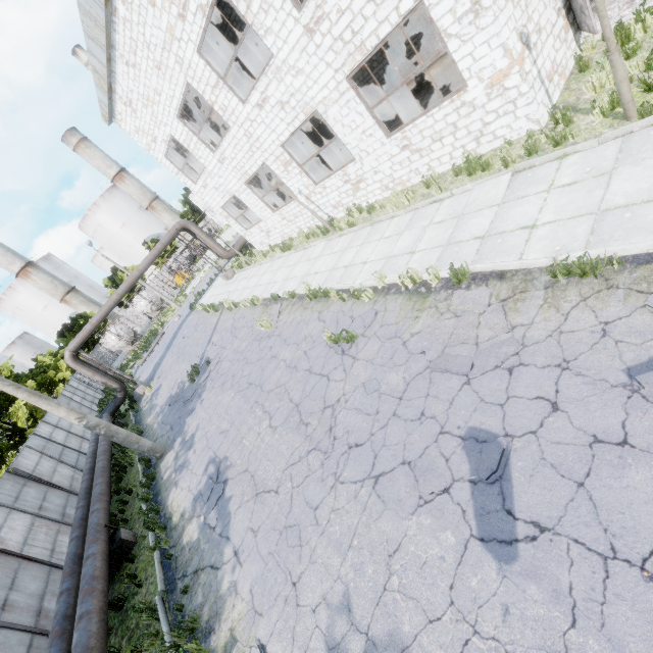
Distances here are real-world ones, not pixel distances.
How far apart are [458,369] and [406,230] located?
5734mm

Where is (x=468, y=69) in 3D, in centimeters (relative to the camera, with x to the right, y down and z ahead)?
(341, -615, 782)

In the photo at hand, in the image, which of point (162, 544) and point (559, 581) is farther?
point (162, 544)

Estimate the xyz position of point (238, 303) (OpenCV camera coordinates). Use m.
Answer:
(-5.17, -1.35, 19.14)

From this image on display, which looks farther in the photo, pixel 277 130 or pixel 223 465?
pixel 277 130

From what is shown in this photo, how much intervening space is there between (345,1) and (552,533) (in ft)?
36.8

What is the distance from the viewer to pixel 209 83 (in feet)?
40.8

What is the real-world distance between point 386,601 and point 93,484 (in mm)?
13163

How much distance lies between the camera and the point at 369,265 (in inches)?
399

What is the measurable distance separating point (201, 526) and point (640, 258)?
10.1 meters

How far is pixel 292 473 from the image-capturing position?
6.88 meters

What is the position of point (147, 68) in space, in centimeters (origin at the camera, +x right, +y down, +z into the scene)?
(-741, -1066, 1352)

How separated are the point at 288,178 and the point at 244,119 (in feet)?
9.14

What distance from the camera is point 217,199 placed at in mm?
20109

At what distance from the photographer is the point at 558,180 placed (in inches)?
258

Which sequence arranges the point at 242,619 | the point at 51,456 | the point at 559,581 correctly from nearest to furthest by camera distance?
the point at 559,581
the point at 242,619
the point at 51,456

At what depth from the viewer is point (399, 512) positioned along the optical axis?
474cm

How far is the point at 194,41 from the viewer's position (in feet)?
36.7

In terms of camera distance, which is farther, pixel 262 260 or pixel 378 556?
pixel 262 260

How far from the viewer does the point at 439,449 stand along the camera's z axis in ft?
16.1

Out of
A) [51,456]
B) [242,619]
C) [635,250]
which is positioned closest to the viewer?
[635,250]

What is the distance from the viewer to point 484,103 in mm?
8258

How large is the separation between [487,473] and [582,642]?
158 centimetres
